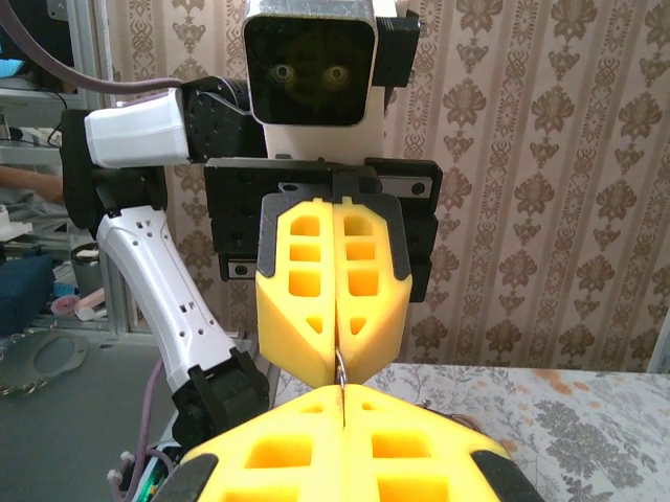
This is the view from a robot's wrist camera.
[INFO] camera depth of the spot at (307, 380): 12.3 centimeters
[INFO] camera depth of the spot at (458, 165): 66.6 centimeters
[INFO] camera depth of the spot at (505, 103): 63.6 centimeters
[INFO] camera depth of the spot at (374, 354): 12.4 centimeters
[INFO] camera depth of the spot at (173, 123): 31.9 centimeters
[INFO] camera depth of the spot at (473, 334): 76.5 centimeters
